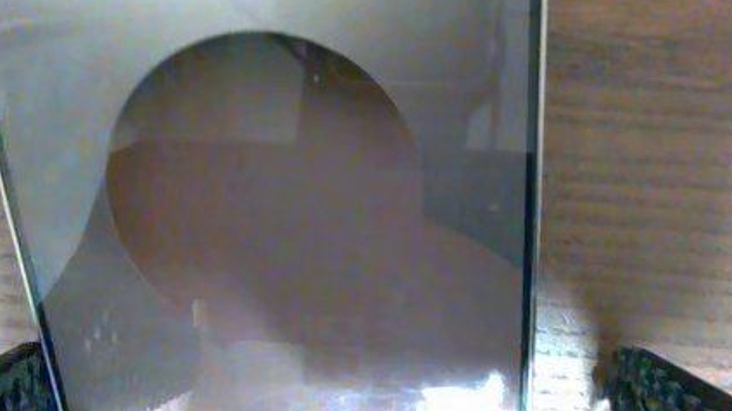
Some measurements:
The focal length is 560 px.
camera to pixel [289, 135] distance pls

84 millimetres

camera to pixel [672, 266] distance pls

94 millimetres

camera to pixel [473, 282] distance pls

94 millimetres

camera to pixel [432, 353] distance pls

98 millimetres

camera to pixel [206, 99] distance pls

82 millimetres

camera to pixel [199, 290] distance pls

93 millimetres

